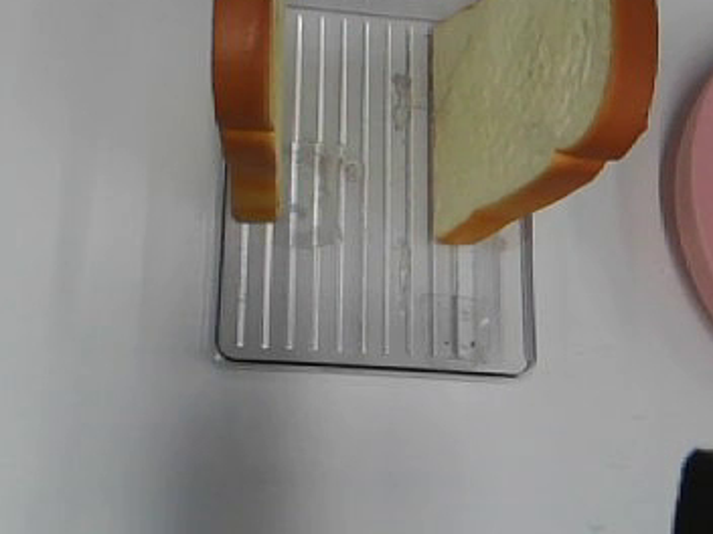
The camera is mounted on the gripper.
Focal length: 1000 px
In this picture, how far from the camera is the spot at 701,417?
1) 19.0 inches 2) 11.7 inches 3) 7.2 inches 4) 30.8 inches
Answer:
1) 19.0 inches
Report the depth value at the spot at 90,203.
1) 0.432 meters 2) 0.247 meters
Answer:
1) 0.432 meters
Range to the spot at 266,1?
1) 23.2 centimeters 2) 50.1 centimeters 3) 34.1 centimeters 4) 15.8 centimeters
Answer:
3) 34.1 centimeters
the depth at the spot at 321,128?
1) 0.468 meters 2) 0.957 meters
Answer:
1) 0.468 meters
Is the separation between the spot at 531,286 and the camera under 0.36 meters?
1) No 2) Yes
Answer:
1) No
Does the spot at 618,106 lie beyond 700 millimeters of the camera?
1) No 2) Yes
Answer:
1) No
